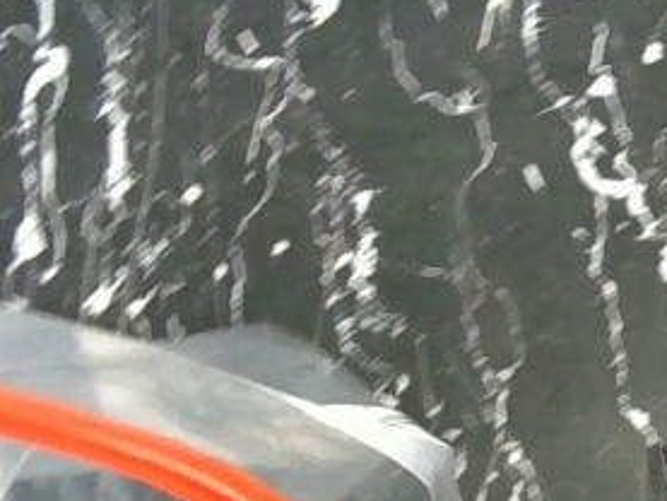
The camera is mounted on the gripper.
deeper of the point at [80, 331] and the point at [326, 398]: the point at [80, 331]
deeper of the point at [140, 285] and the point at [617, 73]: the point at [140, 285]
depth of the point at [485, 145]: 0.38 m
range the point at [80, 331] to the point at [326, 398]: 0.12 m
